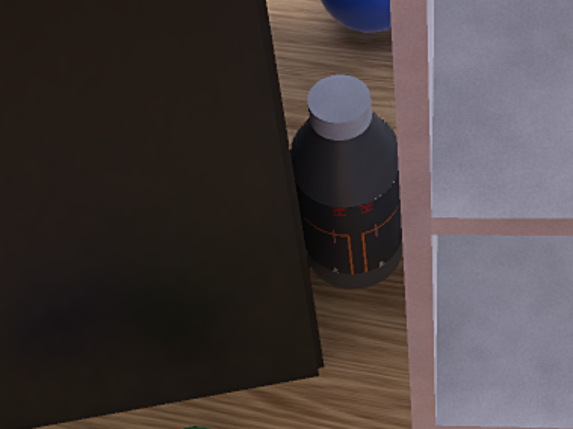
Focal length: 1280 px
> distance from camera to the spot at pixel (378, 201) (centimetres)?
about 63.3 cm
> Given the spot at pixel (59, 345) and the spot at pixel (422, 23), return the one closer to the camera.
the spot at pixel (422, 23)
> What's the depth to the bottle @ (348, 186) (centimetres)?
about 61.8 cm
> Find which of the spot at pixel (331, 157) and the spot at pixel (387, 89) lies farther from the camera.
the spot at pixel (387, 89)
> Check whether the distance from the camera to the spot at pixel (340, 284) is below 53 cm. Answer yes or no.
no
> Let me know the depth of the spot at pixel (570, 79). (Unit: centimetres)
about 39.9 cm
